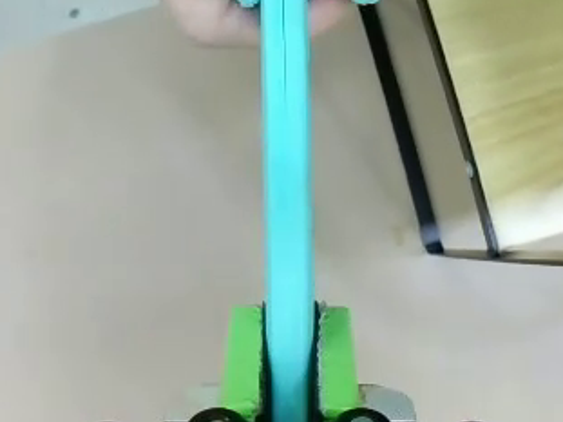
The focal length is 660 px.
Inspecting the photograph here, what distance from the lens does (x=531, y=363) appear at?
1.337ft

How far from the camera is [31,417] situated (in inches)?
16.62

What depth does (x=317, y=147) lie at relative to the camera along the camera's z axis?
421mm

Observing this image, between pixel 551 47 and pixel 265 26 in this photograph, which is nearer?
pixel 265 26

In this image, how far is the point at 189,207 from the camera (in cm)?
42.4

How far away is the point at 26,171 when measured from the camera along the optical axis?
430 millimetres

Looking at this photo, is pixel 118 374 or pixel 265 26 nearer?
pixel 265 26

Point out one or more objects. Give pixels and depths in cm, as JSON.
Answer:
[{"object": "duster", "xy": [290, 131], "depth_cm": 13.6}]

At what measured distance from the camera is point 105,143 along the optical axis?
16.87 inches

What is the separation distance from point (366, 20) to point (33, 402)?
0.35 metres

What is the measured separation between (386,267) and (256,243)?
3.33 inches

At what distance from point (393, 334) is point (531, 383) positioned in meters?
0.10

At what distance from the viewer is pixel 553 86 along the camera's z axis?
25.5cm

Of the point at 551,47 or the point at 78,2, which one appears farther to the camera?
the point at 78,2

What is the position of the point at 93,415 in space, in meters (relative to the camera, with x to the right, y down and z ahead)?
(-0.127, 0.140, 0.420)

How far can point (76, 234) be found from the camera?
16.79 inches

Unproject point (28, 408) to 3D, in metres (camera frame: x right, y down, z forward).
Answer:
(-0.175, 0.140, 0.422)

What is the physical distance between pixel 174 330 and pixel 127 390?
0.174 feet
